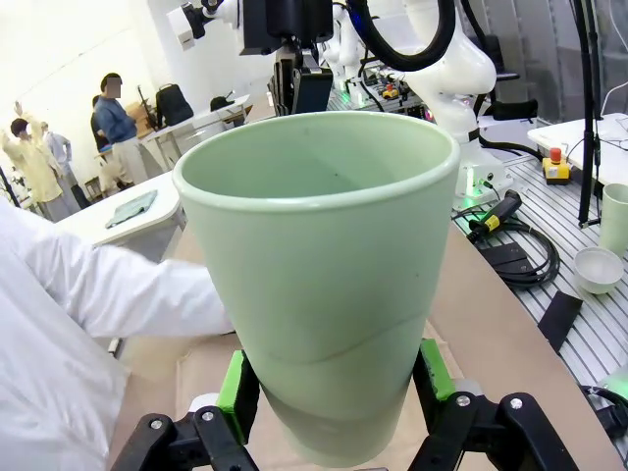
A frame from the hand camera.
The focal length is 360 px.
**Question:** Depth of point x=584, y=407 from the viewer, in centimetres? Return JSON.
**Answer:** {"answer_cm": 26.9}

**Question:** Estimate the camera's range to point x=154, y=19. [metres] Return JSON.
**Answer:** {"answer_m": 3.301}

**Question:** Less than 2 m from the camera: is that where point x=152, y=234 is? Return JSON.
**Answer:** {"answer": true}

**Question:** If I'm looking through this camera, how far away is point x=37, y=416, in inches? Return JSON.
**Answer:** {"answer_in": 12.1}

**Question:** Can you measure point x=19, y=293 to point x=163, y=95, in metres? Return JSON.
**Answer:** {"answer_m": 3.617}

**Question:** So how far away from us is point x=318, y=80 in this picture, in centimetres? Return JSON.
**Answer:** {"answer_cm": 30.3}

